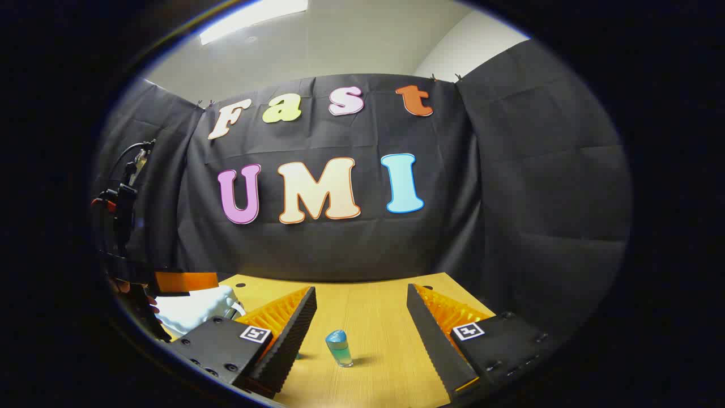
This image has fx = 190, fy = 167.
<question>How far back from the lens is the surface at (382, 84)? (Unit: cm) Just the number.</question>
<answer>86.9</answer>
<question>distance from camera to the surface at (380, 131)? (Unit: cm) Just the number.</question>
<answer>82.0</answer>
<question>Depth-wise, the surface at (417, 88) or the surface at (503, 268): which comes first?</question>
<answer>surface at (503, 268)</answer>
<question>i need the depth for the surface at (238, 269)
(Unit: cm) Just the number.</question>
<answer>75.4</answer>
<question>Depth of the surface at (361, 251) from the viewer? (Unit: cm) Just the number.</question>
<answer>75.4</answer>
